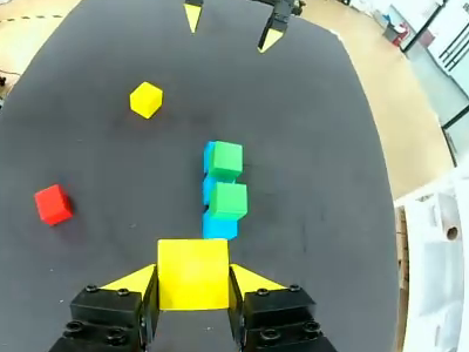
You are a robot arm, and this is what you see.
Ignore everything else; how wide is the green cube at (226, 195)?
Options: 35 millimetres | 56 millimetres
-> 35 millimetres
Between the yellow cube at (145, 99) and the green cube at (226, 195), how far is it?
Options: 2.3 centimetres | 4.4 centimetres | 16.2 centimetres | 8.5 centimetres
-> 16.2 centimetres
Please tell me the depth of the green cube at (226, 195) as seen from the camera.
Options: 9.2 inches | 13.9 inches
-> 9.2 inches
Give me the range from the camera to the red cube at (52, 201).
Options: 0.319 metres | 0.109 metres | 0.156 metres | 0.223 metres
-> 0.223 metres
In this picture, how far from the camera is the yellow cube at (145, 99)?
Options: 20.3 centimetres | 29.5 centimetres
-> 29.5 centimetres
